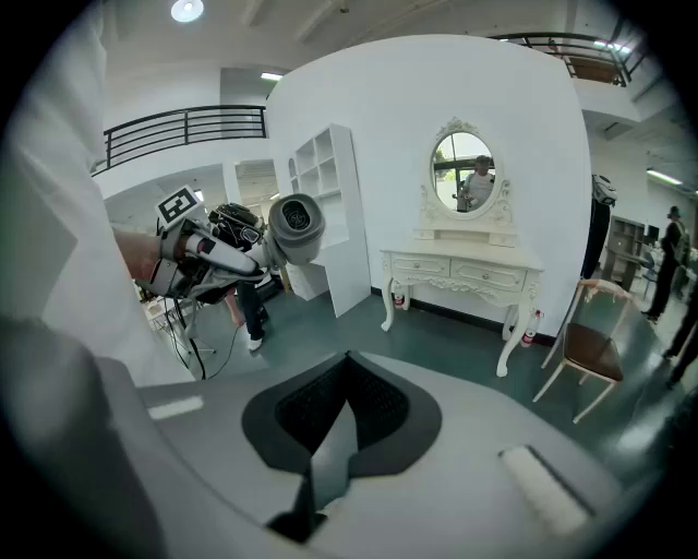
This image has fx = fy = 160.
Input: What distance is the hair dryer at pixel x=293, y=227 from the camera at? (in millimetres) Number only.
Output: 190
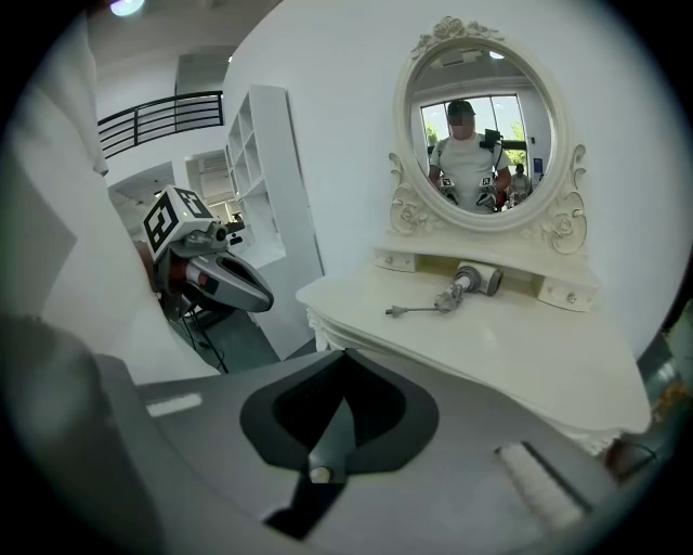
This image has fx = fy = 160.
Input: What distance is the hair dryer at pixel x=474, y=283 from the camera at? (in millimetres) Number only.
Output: 365
